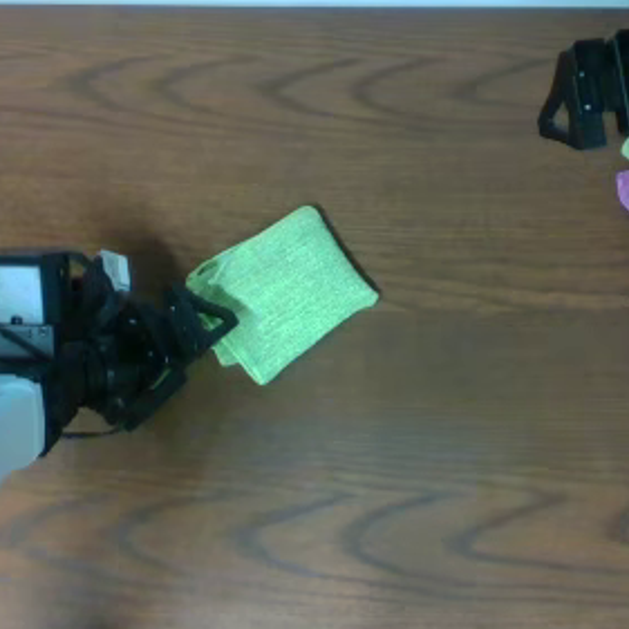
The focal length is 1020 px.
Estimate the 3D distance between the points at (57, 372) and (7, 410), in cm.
9.2
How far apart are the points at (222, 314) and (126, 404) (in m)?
0.111
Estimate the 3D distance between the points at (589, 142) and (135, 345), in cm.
38.5
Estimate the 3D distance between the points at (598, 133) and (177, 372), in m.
0.372
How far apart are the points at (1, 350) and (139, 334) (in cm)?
12.2
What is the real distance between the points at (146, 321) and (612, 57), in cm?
39.8
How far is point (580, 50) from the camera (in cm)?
65.4
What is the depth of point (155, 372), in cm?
81.4
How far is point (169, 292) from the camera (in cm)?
83.0
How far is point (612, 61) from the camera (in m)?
0.646
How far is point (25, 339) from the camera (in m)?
0.729
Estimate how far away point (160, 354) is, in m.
0.808
